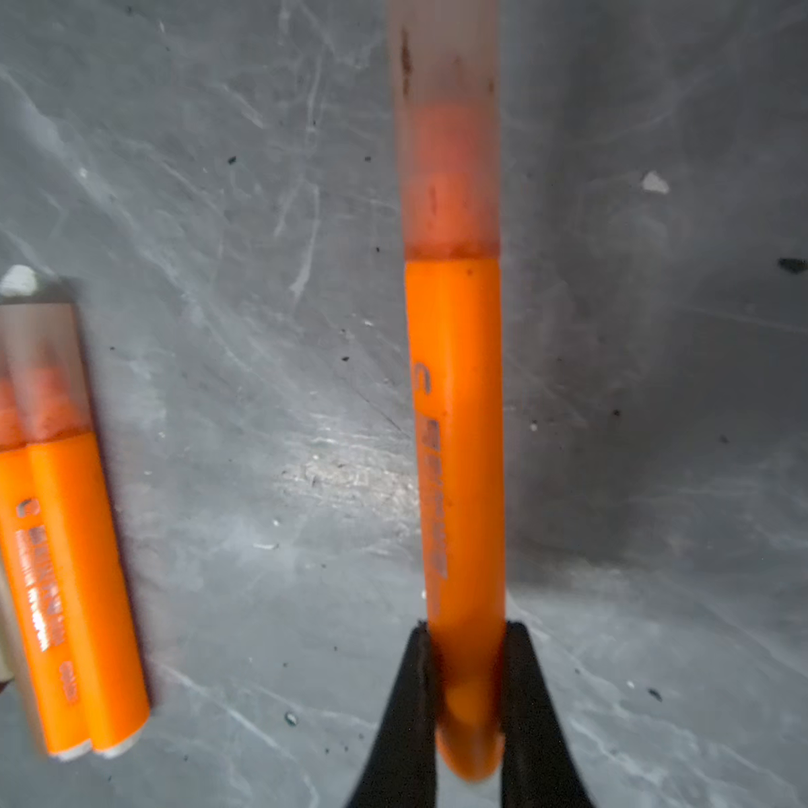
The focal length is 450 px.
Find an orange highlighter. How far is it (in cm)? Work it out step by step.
Position in the image: (42, 343)
Endpoints: (34, 303), (123, 750)
Size in the image = √((123 − 34)² + (750 − 303)²) = 456 px
Real size ≈ 13.1 cm
Distance = focal length × real size ÷ size in the image = 450 × 13.1 ÷ 456 = 12.9 cm
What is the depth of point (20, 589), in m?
0.135
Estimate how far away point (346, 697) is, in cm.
14.2
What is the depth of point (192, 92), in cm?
11.4
